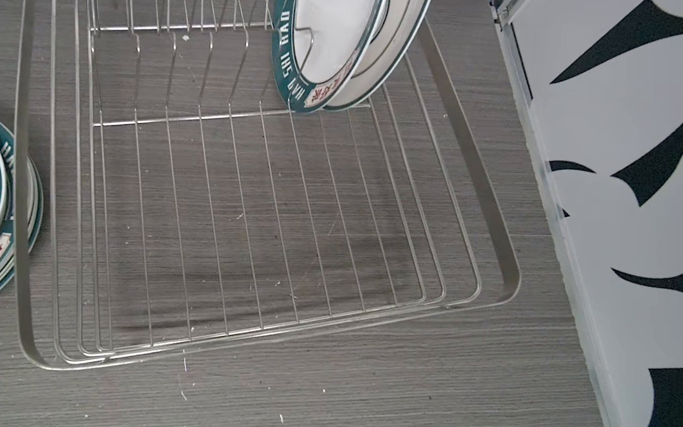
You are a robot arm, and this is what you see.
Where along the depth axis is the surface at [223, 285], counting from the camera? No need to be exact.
Around 31 cm.
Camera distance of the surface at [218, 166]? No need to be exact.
Around 35 cm.
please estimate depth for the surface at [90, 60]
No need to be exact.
Around 34 cm.
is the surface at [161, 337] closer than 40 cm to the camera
Yes.
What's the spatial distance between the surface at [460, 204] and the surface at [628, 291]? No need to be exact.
Around 19 cm.
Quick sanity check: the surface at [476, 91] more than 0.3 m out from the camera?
Yes.
